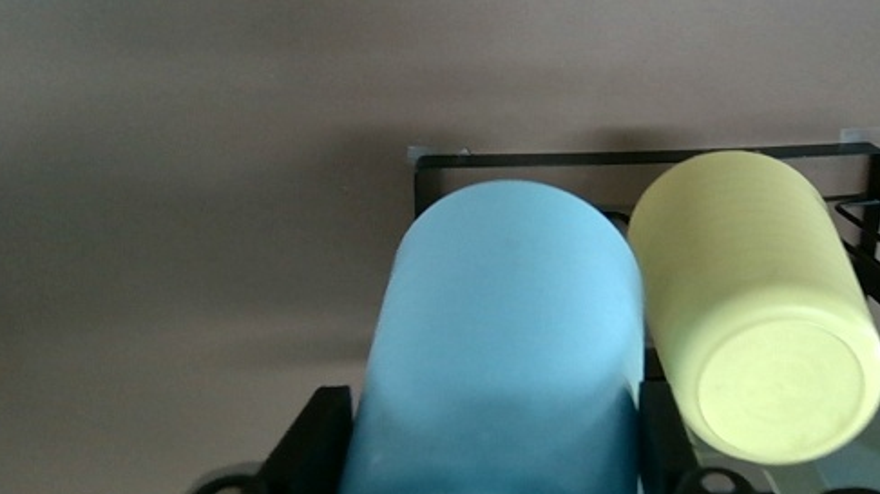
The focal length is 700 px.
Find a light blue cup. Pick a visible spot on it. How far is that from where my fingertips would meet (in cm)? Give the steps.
Where the fingertips would meet: pixel (495, 414), depth: about 16.4 cm
Light blue cup: pixel (491, 465), depth: about 11.4 cm
Ahead = object depth - fingertip depth = 11.4 - 16.4 = -5.0 cm
Right of the fingertips: about 0.2 cm
Down from the fingertips: about -1.1 cm
Straight-line distance = sqrt(ahead^2 + right^2 + down^2) = sqrt((-5.0)^2 + 0.2^2 + (-1.1)^2) = 5.1 cm
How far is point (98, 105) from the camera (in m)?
0.294
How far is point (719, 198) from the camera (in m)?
0.219
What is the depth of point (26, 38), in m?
0.282
